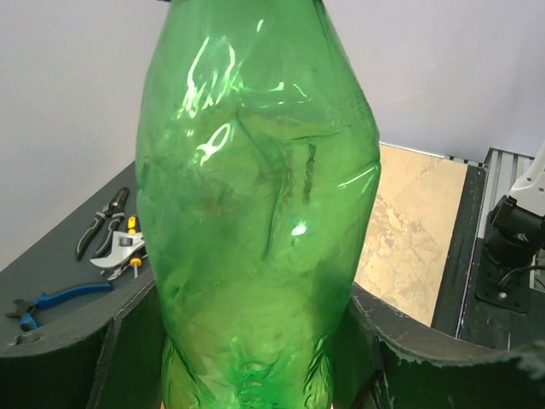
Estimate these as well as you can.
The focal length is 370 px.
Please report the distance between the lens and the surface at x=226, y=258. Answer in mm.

81 mm.

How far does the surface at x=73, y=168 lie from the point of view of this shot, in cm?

72.6 cm.

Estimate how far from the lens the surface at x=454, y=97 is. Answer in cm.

76.1 cm.

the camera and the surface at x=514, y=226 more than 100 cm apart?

No.

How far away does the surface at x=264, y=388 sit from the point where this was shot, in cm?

9.4 cm.

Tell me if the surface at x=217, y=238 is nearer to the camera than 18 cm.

Yes.

